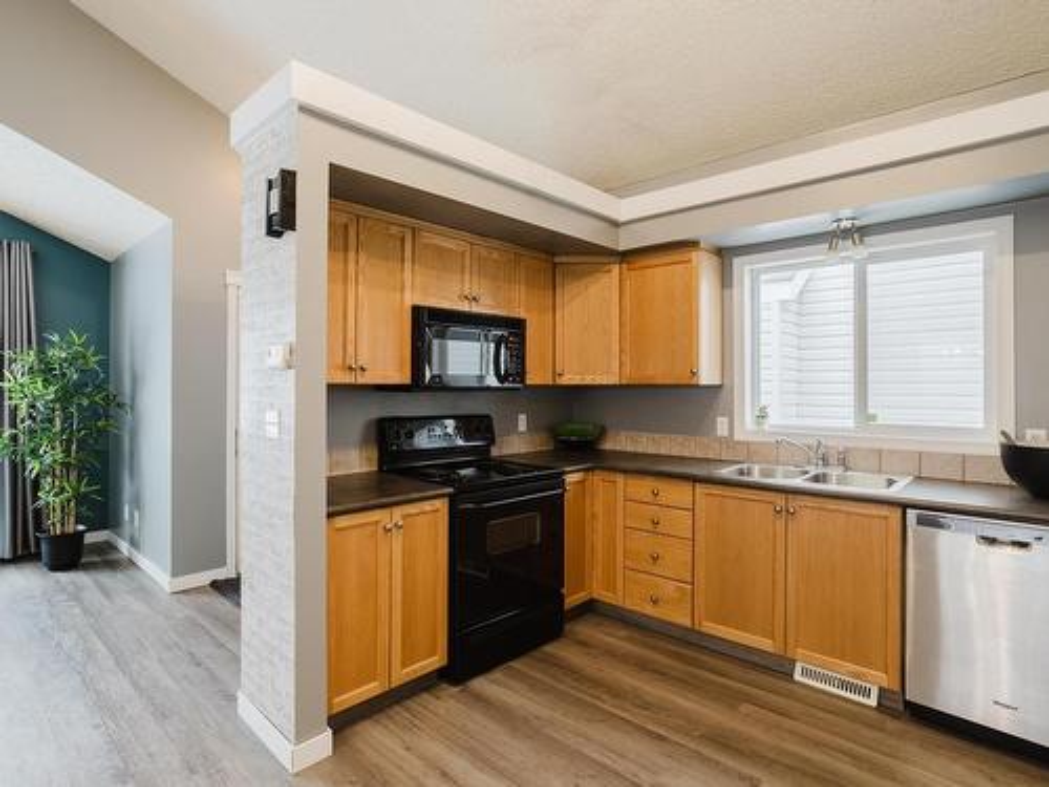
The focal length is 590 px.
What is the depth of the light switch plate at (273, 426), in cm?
227.0
